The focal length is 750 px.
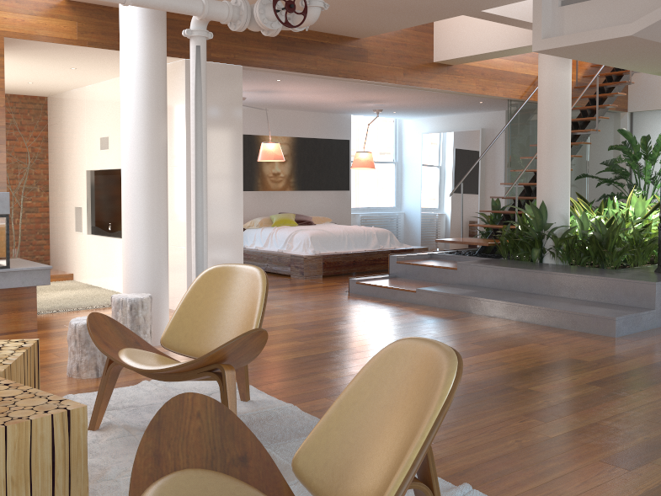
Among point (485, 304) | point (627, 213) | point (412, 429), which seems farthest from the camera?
point (627, 213)

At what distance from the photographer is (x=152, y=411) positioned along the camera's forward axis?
3.81 meters

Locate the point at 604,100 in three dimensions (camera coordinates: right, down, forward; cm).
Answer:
(361, -195, 979)

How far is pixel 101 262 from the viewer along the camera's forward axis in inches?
323

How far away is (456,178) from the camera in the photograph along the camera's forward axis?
1244 cm

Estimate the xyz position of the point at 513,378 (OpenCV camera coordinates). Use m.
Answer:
(1.08, 0.77, 4.47)

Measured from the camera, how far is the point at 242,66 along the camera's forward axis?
6.93 metres

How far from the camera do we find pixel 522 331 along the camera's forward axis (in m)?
5.92

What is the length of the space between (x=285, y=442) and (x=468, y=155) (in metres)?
9.53

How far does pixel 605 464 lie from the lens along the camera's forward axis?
3101mm

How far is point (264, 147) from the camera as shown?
30.8 feet

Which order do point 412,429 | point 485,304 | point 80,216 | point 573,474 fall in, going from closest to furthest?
point 412,429 < point 573,474 < point 485,304 < point 80,216

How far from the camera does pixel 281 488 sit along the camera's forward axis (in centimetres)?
207

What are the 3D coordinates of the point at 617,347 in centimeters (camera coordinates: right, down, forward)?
(204, 70, 533)

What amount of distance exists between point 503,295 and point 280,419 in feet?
12.0

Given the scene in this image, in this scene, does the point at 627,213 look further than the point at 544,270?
Yes

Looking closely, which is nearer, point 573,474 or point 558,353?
point 573,474

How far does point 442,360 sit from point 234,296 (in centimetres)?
211

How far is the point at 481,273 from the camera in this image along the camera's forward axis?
24.3 ft

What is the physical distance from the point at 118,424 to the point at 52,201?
21.1 ft

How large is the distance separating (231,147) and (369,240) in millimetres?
3711

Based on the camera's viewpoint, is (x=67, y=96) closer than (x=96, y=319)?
No

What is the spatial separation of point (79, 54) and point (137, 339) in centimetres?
358
